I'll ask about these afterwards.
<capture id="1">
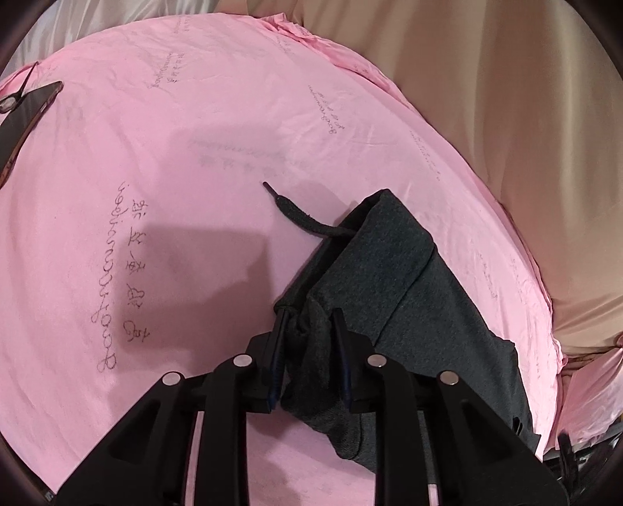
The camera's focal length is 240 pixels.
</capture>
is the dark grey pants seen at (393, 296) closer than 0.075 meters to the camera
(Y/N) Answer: N
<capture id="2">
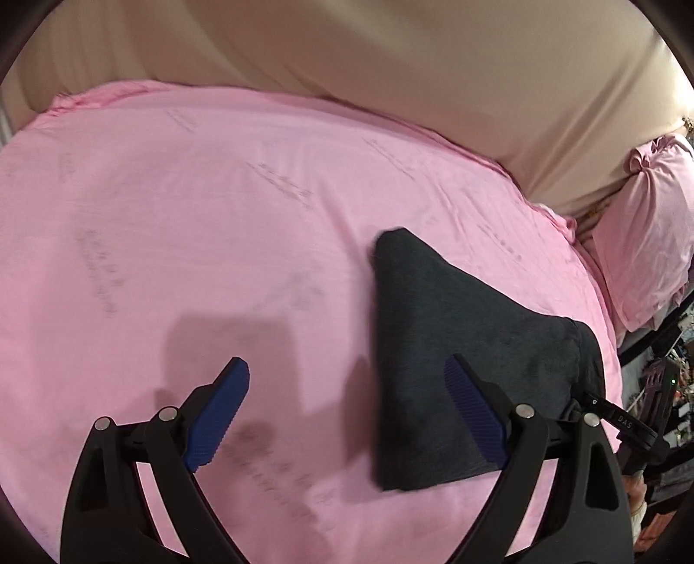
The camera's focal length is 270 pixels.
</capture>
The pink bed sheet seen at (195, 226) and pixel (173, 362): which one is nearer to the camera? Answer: That would be pixel (173, 362).
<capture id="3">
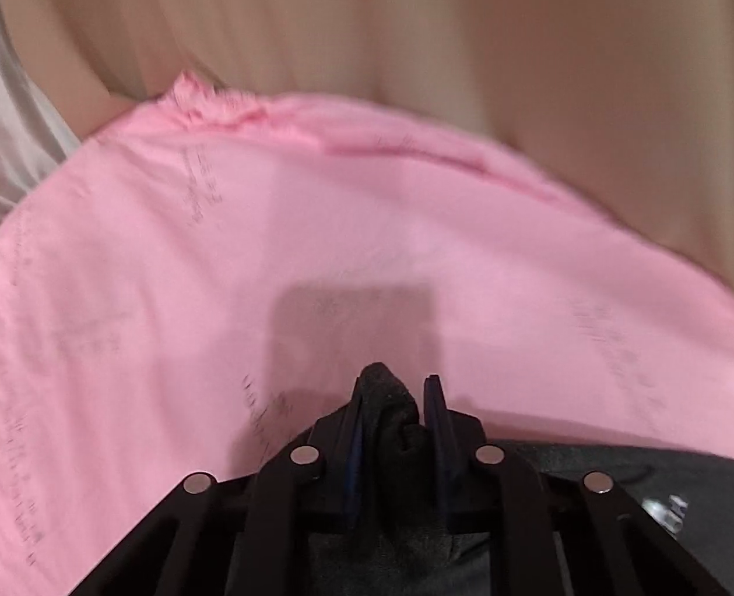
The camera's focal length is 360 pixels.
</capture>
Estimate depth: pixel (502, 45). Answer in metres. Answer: Roughly 0.168 meters.
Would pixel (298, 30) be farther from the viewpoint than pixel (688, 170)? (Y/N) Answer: Y
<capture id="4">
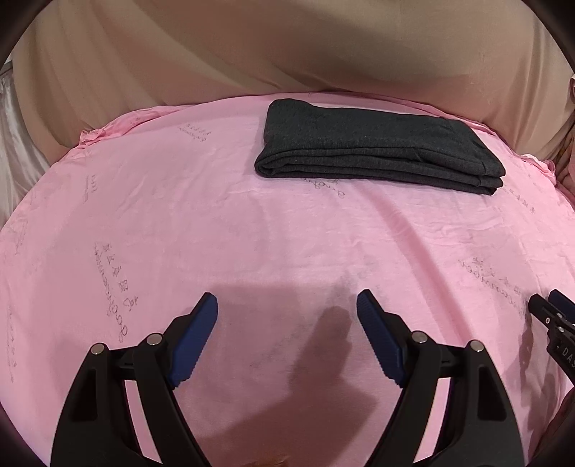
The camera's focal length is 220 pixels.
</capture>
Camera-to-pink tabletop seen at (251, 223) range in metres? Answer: The camera is 0.175 meters from the pink tabletop seen at (251, 223).
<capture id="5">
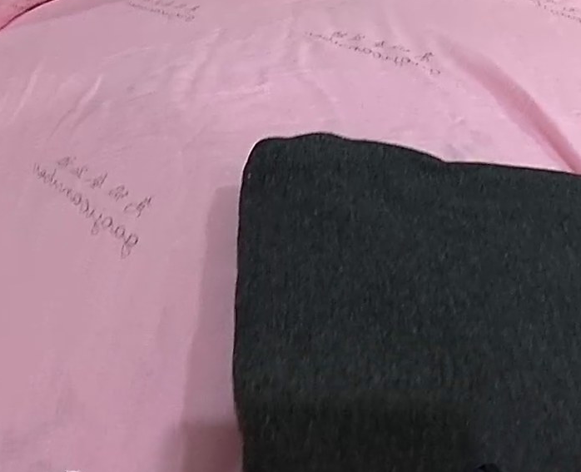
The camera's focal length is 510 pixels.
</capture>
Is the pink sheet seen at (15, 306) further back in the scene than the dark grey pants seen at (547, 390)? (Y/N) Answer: Y
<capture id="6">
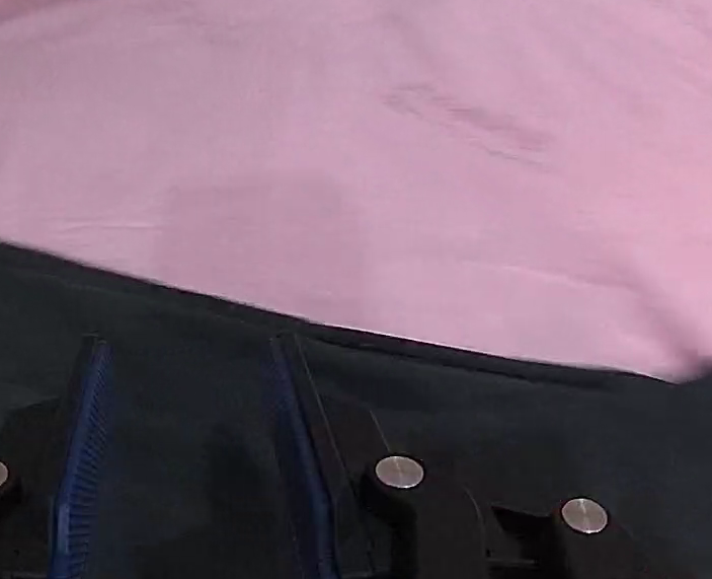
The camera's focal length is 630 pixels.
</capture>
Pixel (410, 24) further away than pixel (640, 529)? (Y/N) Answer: Y
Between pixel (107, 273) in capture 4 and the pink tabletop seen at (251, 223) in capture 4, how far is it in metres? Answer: It comes to 0.133 meters.
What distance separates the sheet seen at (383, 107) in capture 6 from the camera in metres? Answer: Somewhere near 0.287 meters.
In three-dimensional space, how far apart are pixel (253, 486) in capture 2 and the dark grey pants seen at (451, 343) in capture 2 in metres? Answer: About 0.182 meters, straight-line.
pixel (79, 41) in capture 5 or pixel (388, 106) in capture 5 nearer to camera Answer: Pixel (388, 106) in capture 5 is nearer the lens.
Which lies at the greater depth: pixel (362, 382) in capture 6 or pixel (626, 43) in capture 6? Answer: Pixel (626, 43) in capture 6 is further.
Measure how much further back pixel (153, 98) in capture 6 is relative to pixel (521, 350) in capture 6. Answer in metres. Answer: Something like 0.114 meters.
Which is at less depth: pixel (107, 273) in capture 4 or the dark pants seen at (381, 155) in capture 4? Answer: Pixel (107, 273) in capture 4 is closer to the camera.
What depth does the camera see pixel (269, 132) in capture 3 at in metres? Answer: Estimated at 0.293 meters.
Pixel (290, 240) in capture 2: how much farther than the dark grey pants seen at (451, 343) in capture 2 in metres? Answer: Close to 0.031 meters.
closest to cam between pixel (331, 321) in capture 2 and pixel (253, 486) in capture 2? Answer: Pixel (253, 486) in capture 2 is closer to the camera.
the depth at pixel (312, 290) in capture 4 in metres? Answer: About 0.133 meters from the camera.
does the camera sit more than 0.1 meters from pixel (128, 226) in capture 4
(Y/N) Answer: Y
